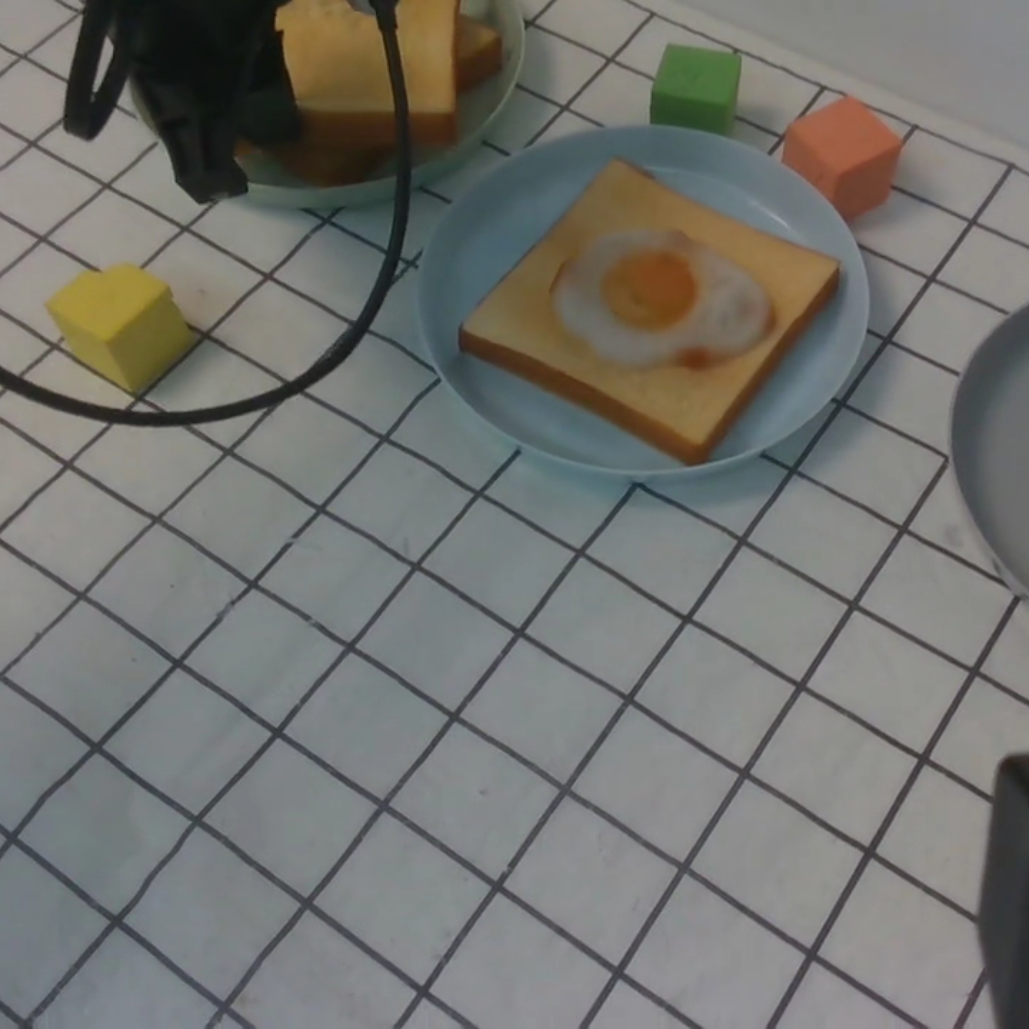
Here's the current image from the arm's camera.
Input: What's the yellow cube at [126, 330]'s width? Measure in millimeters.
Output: Maybe 47 millimeters.
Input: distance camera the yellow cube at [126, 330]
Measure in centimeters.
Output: Its depth is about 51.9 centimeters.
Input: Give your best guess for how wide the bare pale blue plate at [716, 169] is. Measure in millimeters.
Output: Best guess: 190 millimeters.
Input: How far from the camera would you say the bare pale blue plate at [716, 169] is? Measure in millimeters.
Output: It's about 589 millimeters away.
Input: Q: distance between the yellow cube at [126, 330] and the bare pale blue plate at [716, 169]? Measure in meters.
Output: It comes to 0.268 meters.
